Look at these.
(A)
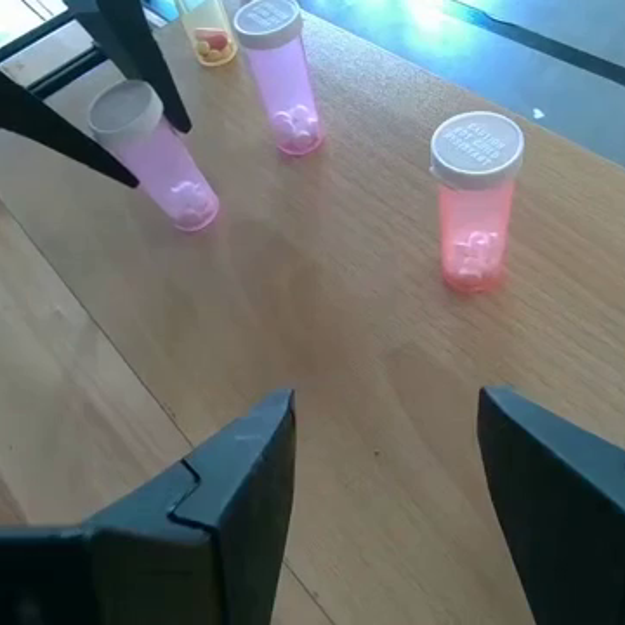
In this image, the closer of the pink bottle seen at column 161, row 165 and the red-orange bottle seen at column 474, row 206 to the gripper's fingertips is the red-orange bottle.
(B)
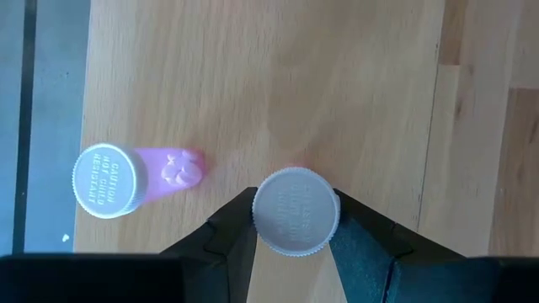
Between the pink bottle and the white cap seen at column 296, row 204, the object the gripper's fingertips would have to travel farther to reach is the pink bottle.
